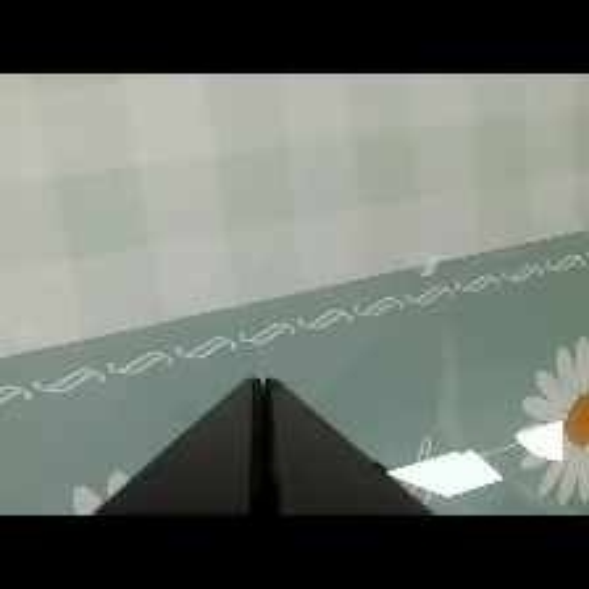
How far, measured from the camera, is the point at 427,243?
0.37 m

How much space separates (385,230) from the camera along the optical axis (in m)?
0.36

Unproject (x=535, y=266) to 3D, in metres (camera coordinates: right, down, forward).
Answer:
(0.165, -0.024, 0.400)

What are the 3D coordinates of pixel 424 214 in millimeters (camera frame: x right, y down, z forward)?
(86, -52, 364)

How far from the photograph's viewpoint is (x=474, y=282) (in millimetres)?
385

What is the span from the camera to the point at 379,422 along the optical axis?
0.38m

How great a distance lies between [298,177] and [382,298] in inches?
3.38

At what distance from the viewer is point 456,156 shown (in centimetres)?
36.5

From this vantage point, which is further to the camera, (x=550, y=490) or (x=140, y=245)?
(x=550, y=490)

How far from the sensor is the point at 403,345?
373 millimetres

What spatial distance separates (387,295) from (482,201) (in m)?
0.08

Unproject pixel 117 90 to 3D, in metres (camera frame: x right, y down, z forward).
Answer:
(-0.073, -0.099, 0.292)

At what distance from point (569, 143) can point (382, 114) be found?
0.13 meters

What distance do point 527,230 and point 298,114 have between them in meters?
0.17

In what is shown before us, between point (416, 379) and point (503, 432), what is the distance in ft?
0.26

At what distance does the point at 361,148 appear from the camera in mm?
343

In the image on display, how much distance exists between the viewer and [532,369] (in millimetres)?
412

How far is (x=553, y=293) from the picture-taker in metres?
0.41

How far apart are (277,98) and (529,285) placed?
0.662ft
